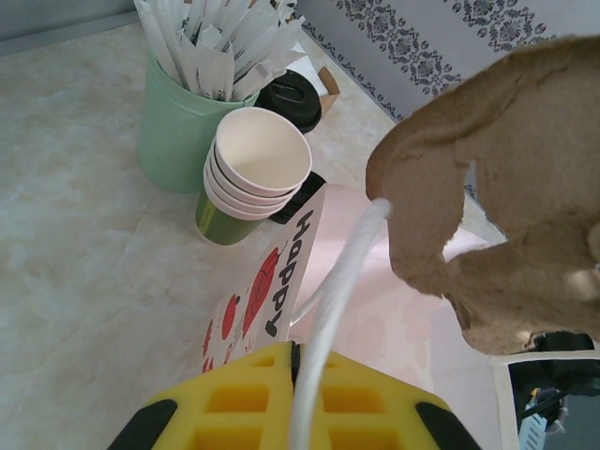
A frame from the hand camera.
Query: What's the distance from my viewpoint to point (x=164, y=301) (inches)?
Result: I'd estimate 15.0in.
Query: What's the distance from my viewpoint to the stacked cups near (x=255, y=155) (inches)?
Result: I'd estimate 14.3in.
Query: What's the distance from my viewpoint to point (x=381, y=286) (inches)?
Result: I'd estimate 10.4in.
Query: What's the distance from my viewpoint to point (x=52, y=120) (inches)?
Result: I'd estimate 16.4in.
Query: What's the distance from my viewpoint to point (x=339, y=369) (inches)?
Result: I'd estimate 3.0in.
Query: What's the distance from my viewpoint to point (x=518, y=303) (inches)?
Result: I'd estimate 3.8in.
